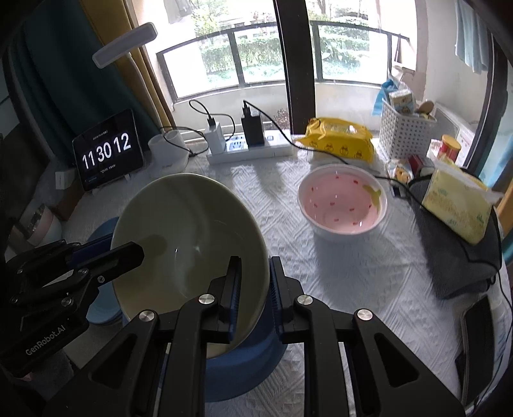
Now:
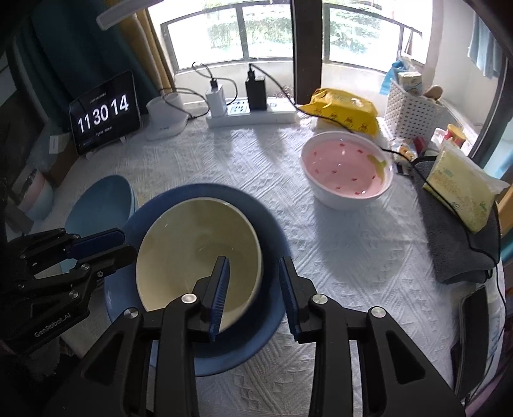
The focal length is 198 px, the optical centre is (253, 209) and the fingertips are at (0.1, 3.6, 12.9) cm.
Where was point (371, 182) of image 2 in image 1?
[368, 212]
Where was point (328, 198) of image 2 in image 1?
[326, 234]
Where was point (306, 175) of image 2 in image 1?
[303, 215]
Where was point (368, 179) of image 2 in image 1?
[365, 209]
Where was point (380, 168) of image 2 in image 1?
[375, 197]
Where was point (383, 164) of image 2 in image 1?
[378, 192]
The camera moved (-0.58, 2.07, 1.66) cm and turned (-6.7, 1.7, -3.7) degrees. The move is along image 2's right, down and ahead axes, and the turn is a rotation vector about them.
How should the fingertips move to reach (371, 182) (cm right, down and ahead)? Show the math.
Match in image 1: (368, 212)
Lens distortion: too large to triangulate
Estimated depth ≈ 23.4 cm
Right of the camera ≈ 16.1 cm
Down from the camera ≈ -3.7 cm
From the fingertips = (right, down, depth) − fingertips = (16.1, -3.7, 23.4) − (0.1, 3.6, 12.9) = (16.0, -7.3, 10.5) cm
Would the fingertips close on that exact spot? no
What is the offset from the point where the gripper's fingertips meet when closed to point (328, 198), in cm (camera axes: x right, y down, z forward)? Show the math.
Match in image 1: (326, 234)
Lens distortion: too large to triangulate
Estimated depth ≈ 20.7 cm
Right of the camera ≈ 8.2 cm
Down from the camera ≈ -1.3 cm
From the fingertips = (right, down, depth) − fingertips = (8.2, -1.3, 20.7) − (0.1, 3.6, 12.9) = (8.1, -4.9, 7.8) cm
Would the fingertips close on that exact spot? no
